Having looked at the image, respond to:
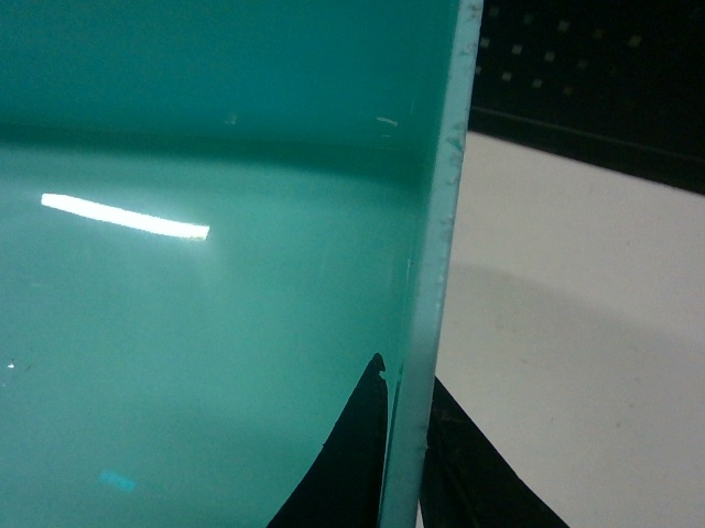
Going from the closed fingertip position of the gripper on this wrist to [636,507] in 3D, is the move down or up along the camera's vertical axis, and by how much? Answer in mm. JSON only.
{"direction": "down", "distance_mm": 77}

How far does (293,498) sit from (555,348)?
0.19 m

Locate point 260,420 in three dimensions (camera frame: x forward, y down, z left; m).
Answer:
(0.148, 0.049, 0.033)

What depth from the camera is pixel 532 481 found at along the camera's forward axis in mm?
193

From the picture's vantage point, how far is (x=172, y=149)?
0.18 meters

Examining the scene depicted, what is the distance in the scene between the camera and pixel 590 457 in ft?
0.65

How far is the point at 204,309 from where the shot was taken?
161mm

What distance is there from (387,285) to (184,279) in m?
0.07

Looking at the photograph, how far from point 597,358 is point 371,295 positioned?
0.433ft

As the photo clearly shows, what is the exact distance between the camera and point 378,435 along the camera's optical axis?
0.07 metres

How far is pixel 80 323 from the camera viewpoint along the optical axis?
0.17 metres

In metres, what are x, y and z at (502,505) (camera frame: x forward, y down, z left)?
(0.064, 0.034, -0.021)

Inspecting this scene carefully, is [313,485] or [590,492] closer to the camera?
[313,485]

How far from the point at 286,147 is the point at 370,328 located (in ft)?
0.26

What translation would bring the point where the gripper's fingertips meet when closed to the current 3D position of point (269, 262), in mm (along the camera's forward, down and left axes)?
(61, -27, 42)

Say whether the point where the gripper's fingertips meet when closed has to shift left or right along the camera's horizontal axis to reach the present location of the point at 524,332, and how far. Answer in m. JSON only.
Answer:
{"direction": "right", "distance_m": 0.074}

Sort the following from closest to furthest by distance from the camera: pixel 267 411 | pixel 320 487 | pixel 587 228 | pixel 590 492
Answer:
pixel 320 487 < pixel 267 411 < pixel 590 492 < pixel 587 228

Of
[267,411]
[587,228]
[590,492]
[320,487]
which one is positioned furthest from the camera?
[587,228]

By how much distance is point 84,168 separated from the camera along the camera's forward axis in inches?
7.34

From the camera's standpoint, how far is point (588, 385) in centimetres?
21.1

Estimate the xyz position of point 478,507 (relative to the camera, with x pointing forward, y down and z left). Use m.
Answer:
(0.064, 0.034, -0.017)

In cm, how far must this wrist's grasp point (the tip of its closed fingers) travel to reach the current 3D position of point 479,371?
12.6

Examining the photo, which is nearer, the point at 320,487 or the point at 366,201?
the point at 320,487

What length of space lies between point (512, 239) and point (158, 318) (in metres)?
0.18

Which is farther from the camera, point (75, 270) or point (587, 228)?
point (587, 228)

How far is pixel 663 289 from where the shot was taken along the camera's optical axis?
232 mm

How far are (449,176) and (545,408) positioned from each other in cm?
17.7
